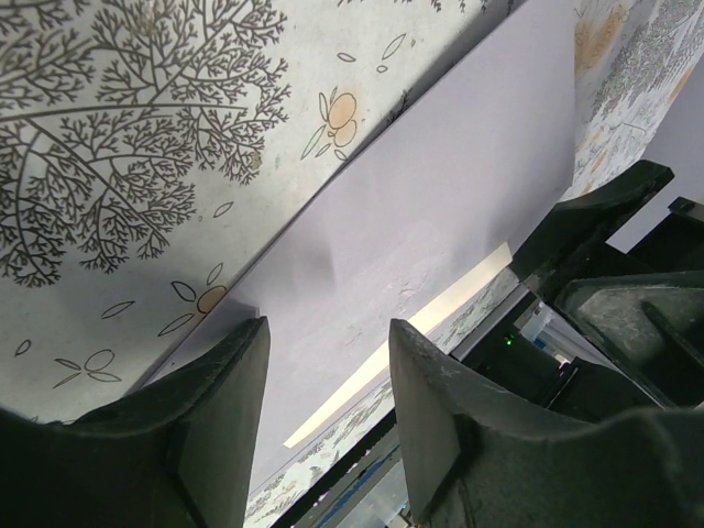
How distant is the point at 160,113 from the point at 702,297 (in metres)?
0.215

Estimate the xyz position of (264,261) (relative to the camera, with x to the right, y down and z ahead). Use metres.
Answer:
(-0.025, -0.001, 0.135)

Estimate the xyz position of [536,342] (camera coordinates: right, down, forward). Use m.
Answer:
(0.201, 0.086, 0.523)

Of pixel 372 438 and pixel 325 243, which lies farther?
pixel 372 438

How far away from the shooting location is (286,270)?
0.145m

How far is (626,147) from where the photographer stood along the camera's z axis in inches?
18.63

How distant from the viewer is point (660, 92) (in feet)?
1.461

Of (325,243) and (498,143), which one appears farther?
(498,143)

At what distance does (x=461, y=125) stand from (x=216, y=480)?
146 millimetres

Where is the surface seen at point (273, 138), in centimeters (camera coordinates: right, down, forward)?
(-1.9, -3.0, 11.1)

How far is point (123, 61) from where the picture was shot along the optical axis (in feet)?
0.249

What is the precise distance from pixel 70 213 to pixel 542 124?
231 millimetres

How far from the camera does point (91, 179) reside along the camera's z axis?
83mm

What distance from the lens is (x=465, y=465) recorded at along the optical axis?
66 mm

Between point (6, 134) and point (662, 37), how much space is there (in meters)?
0.401

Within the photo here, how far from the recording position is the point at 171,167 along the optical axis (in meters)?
0.094

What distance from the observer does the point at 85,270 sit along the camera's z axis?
0.302ft

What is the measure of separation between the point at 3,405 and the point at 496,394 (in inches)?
3.95

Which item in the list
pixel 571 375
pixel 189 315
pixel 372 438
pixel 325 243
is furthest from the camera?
pixel 571 375

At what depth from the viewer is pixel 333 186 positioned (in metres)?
0.139

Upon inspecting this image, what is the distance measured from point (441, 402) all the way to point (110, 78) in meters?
0.078

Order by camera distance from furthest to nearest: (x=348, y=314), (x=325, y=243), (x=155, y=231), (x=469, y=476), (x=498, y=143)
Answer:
(x=498, y=143) → (x=348, y=314) → (x=325, y=243) → (x=155, y=231) → (x=469, y=476)

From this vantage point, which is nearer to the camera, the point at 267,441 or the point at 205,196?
the point at 205,196
